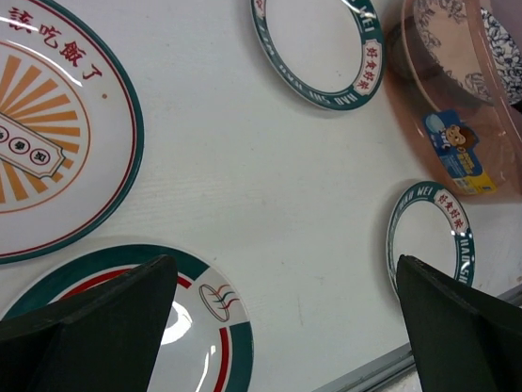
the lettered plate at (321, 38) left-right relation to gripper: right
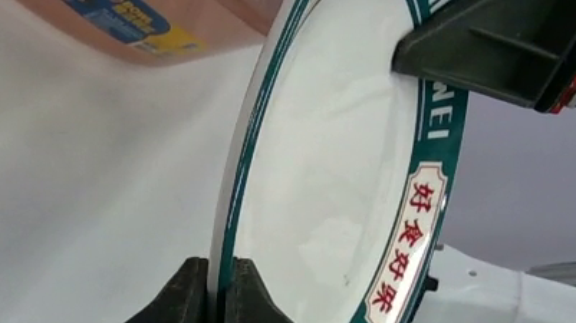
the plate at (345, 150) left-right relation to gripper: right
